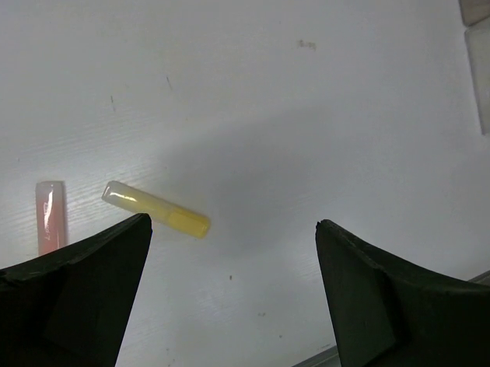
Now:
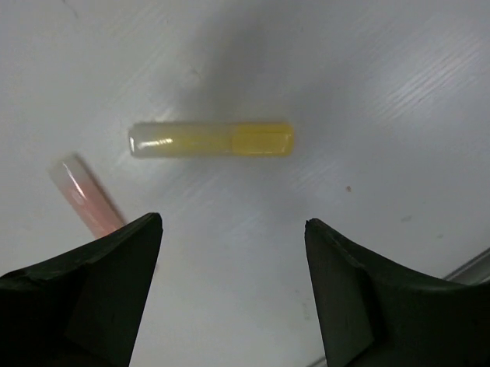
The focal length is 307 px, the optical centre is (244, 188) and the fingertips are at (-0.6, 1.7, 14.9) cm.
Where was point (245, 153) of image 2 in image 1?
[175, 226]
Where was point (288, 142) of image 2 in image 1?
[203, 231]
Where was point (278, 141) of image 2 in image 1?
[197, 228]
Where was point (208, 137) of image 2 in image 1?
[156, 206]
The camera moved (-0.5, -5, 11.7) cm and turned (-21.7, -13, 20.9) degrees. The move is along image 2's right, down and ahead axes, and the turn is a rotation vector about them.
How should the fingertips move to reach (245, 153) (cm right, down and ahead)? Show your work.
In image 1: (175, 226)
Lens distortion: small
Without the rotation = (175, 226) rotated by (21.7, 13, -20.9) degrees = (241, 120)
Disparity in y = 120 − 153 = -33 px
Pixels from centre = 120 − 188 = -68 px
Depth = (focal length × move down − pixels from centre × move ahead) ÷ disparity = (307 × (-5) − (-68) × 11.7) ÷ (-33) = (-1535 − (-795.6)) ÷ (-33) = -739.4 ÷ (-33) = 22.4 cm
Right of the camera = (x − centre x) × depth ÷ focal length = (245 − 244) × 22.4 ÷ 307 = 0.1 cm
Down from the camera = (y − centre y) × depth ÷ focal length = (153 − 188) × 22.4 ÷ 307 = -2.6 cm
From the fingertips = (right, down, depth) − fingertips = (0.1, -2.6, 22.4) − (-0.6, 1.7, 14.9) = (0.7, -4.3, 7.5) cm
Is that point where the fingertips would close? no
